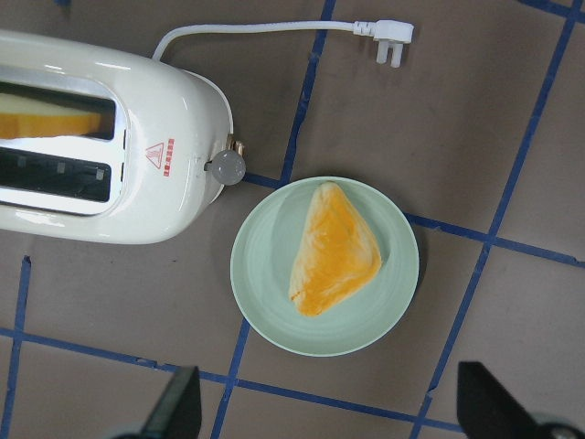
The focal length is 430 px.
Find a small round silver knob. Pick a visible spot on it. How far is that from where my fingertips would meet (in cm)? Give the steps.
Where the fingertips would meet: at (325, 372), depth ≈ 16.0 cm
Small round silver knob: at (227, 166), depth ≈ 29.4 cm
Forward = object depth − fingertip depth = 29.4 − 16.0 = 13.4 cm
Right of the fingertips ≈ -5.8 cm
Down from the fingertips ≈ -9.4 cm
Total distance = √(forward² + right² + down²) = √(13.4² + (-5.8)² + (-9.4)²) = 17.4 cm
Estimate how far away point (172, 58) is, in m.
0.411
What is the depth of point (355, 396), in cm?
50.6
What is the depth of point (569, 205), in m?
0.461
